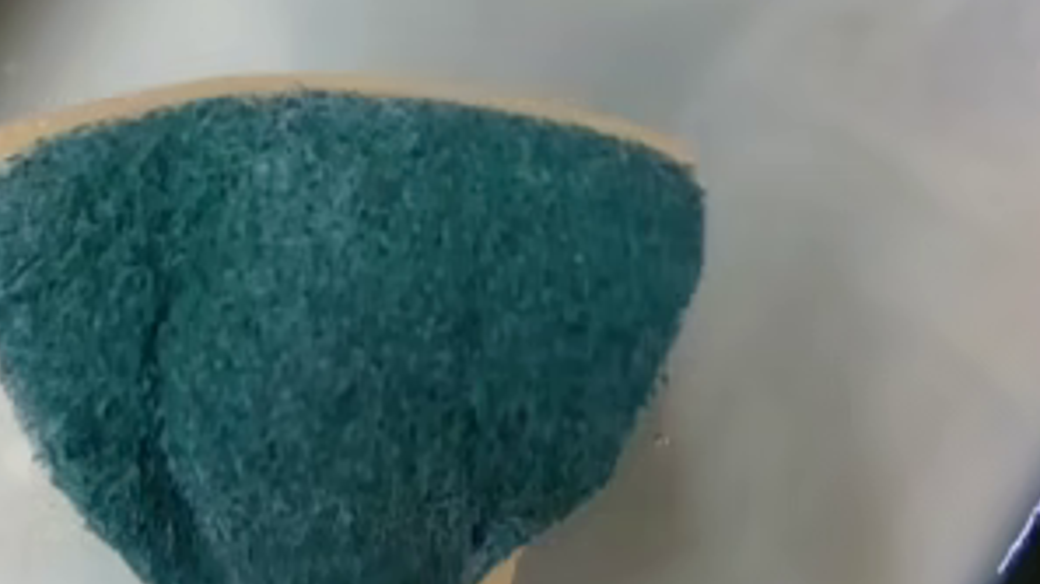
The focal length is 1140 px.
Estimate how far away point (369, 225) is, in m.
0.079
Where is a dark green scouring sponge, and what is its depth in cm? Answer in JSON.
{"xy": [330, 292], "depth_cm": 7.9}
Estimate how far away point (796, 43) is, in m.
0.161
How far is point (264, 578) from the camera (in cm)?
8.2
